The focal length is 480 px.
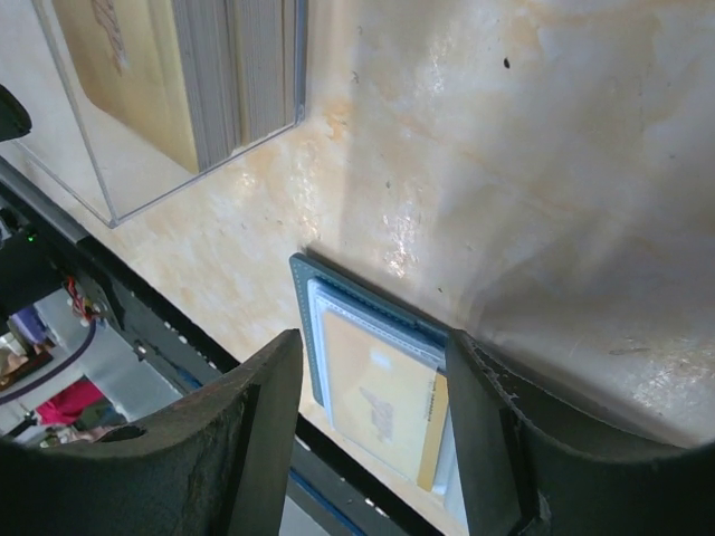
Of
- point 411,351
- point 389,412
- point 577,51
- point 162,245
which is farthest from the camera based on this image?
point 162,245

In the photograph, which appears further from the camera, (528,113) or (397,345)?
(397,345)

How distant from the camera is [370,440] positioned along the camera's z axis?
0.21 meters

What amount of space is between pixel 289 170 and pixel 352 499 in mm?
245

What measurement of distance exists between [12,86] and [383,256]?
0.958 feet

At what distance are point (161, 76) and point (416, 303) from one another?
0.10 m

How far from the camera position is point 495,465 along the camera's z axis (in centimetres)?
8.5

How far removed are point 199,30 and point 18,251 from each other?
43.0 cm

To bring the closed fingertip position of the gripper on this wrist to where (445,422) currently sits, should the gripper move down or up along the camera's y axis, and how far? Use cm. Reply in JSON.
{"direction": "down", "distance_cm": 3.4}

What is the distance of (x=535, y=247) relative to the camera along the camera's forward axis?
0.12 m

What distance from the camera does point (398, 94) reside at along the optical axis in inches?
4.73

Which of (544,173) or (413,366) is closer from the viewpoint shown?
(544,173)

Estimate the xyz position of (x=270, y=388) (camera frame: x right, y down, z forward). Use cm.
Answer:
(-1.9, 2.6, 10.5)

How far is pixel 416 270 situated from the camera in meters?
0.15

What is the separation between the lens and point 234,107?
0.12 meters

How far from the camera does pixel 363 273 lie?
0.563 ft

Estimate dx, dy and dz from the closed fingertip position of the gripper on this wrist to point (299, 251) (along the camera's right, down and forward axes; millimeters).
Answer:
(-28, -28, 44)

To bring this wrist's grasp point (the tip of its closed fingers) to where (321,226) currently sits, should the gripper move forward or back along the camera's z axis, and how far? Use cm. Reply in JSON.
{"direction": "forward", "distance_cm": 2.5}

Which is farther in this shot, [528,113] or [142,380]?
[142,380]

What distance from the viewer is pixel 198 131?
0.387 feet

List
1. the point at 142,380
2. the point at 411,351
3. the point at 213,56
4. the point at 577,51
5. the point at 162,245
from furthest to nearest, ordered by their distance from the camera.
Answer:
the point at 142,380 → the point at 162,245 → the point at 411,351 → the point at 213,56 → the point at 577,51

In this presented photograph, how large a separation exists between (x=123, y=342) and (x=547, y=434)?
1.712ft

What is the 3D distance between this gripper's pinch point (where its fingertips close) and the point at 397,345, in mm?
18

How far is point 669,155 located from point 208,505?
0.320ft

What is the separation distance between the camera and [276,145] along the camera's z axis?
0.542 feet

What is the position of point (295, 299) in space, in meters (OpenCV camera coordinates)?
(-0.027, 0.014, 0.218)

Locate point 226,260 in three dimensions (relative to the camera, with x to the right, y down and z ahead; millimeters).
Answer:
(-65, -4, 246)
